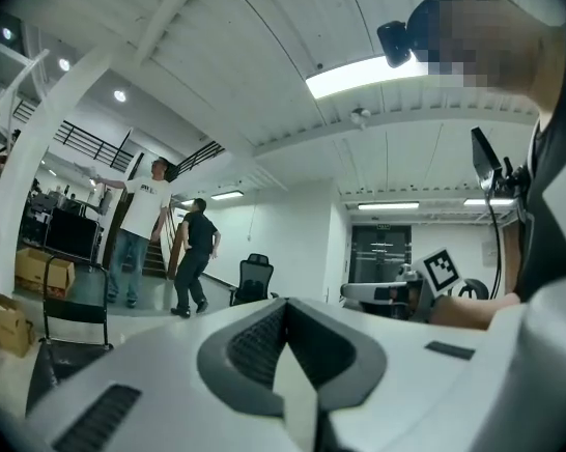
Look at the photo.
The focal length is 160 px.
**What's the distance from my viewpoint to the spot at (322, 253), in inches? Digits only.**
105.6

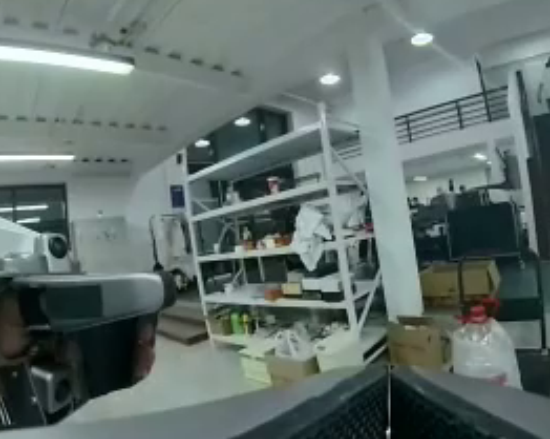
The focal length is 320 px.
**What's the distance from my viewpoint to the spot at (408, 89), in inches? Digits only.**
311.8

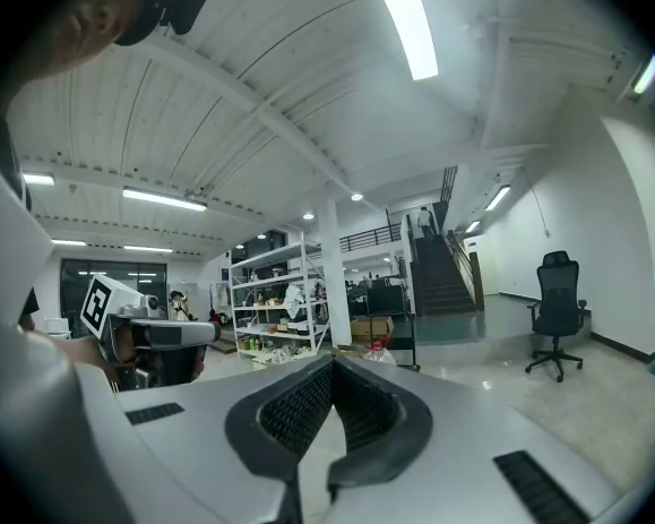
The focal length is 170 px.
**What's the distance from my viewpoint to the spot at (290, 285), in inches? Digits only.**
98.1

